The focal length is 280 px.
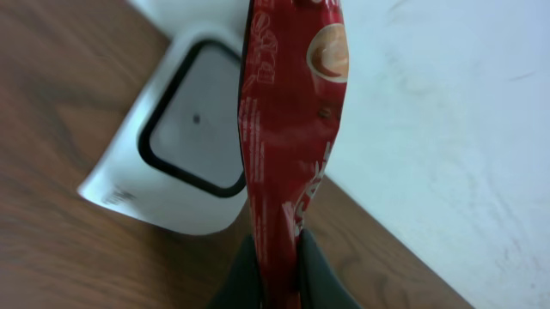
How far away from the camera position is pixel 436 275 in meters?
0.50

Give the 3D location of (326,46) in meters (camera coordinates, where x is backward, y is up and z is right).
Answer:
(-0.082, 0.031, 0.016)

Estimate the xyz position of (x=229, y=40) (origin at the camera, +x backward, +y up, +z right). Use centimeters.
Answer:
(-17.4, 7.0, -2.7)

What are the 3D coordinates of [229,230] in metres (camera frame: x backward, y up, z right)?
(-0.251, -0.070, -0.038)

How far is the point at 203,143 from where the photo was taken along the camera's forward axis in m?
0.17

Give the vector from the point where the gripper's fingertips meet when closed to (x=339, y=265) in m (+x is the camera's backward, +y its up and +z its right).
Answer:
(-0.249, -0.104, 0.083)

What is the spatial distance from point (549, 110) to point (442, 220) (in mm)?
192

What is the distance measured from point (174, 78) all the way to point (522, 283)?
0.53m

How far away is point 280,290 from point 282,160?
0.121 feet

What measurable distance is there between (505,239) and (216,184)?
0.34 meters

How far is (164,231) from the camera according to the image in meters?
0.21

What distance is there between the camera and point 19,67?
17.3 cm

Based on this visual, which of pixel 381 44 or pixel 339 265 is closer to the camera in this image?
pixel 381 44

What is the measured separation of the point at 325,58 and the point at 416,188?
26.4 centimetres

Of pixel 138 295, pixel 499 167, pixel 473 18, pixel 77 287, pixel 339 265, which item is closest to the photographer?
pixel 473 18

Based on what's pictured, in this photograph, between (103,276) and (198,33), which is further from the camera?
(103,276)

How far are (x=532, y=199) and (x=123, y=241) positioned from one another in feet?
1.12

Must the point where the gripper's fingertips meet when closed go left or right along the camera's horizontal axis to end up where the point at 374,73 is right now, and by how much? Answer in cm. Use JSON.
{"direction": "right", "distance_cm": 7.3}

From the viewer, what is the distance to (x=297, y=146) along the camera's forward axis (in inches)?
3.17

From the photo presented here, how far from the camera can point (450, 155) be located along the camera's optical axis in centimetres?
23.7

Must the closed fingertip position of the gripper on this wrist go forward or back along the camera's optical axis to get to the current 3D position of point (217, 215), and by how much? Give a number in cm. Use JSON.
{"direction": "forward", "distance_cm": 8.0}

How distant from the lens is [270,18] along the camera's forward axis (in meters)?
0.08

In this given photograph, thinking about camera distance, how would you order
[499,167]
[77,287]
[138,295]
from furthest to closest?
[499,167]
[138,295]
[77,287]

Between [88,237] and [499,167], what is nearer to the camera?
[88,237]

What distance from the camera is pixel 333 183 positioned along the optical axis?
0.36m

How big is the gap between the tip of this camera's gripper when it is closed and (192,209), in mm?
87

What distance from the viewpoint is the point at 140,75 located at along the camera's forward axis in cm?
22.2
